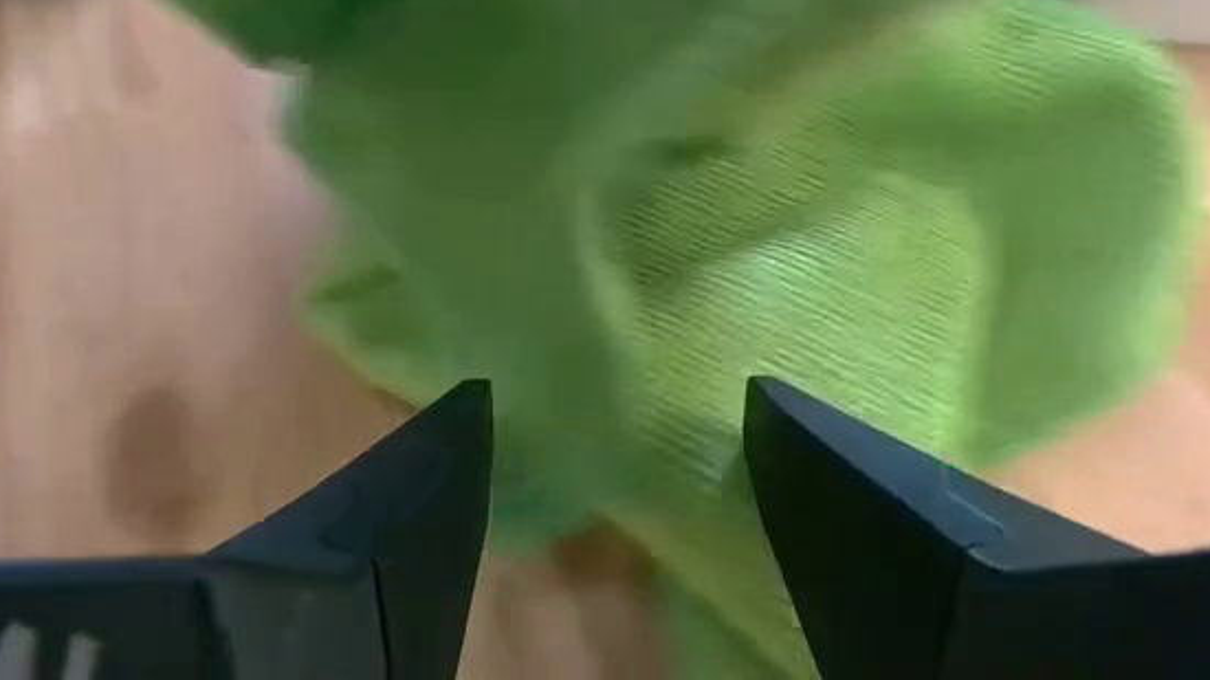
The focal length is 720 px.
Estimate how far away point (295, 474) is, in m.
0.14
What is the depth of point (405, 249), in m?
0.12
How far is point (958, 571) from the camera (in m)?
0.06
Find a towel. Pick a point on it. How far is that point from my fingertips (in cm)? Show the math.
Where the fingertips would meet: at (627, 407), depth ≈ 10.9 cm
Towel: at (718, 148), depth ≈ 12.6 cm
Ahead = object depth − fingertip depth = 12.6 − 10.9 = 1.7 cm
Right of the fingertips ≈ 1.8 cm
Down from the fingertips ≈ -4.3 cm
Straight-line distance = √(ahead² + right² + down²) = √(1.7² + 1.8² + (-4.3)²) = 5.0 cm
